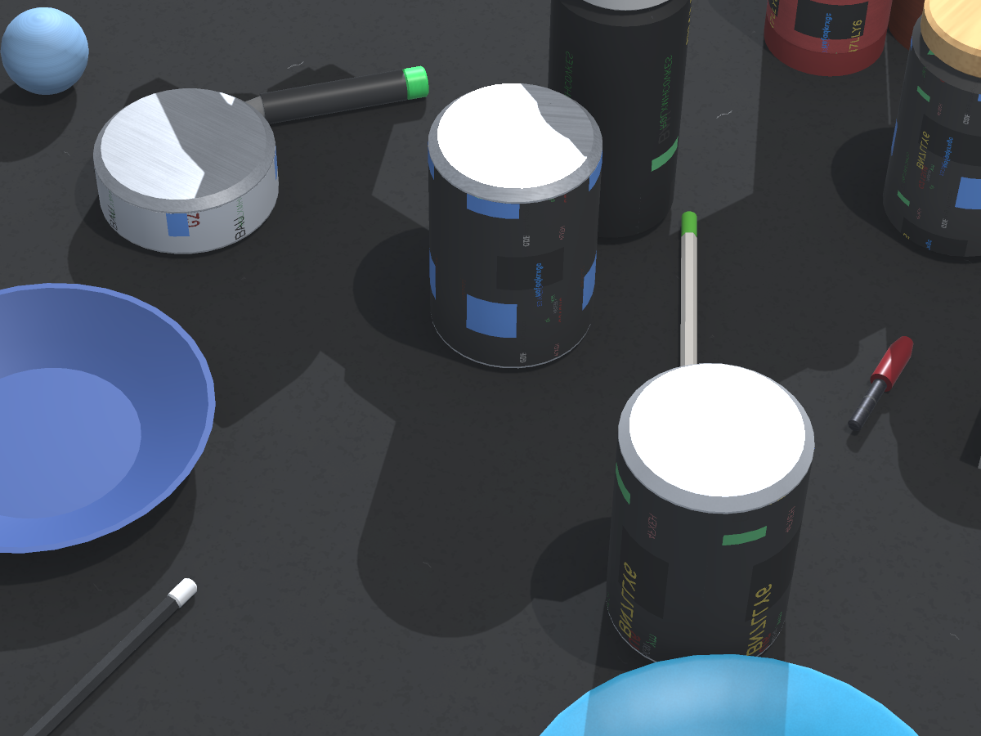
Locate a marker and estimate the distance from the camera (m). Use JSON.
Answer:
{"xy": [342, 95], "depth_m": 1.155}

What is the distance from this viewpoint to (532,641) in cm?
95.1

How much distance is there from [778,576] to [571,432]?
0.149 meters

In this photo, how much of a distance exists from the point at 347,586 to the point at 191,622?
65 millimetres

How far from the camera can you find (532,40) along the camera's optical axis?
120.4cm

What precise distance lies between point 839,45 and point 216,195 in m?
0.325

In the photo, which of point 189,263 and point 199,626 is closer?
point 199,626

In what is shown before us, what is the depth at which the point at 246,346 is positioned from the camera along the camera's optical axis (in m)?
1.059

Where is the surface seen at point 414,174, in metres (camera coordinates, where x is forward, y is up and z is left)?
(1.136, 0.093, 0.037)

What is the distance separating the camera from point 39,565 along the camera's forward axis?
975mm

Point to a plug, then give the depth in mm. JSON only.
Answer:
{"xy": [882, 379], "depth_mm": 1038}

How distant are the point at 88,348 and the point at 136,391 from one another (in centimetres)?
3.3

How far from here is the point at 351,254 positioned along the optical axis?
109.9cm

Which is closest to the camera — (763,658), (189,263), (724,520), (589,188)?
(724,520)

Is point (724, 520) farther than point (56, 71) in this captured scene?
No

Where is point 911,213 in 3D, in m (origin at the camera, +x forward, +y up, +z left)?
(1.089, 0.072, -0.195)

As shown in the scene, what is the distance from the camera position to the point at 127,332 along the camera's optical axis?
1.042 metres

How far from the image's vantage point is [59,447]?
101.2 centimetres

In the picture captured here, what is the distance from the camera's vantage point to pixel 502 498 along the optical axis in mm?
1001
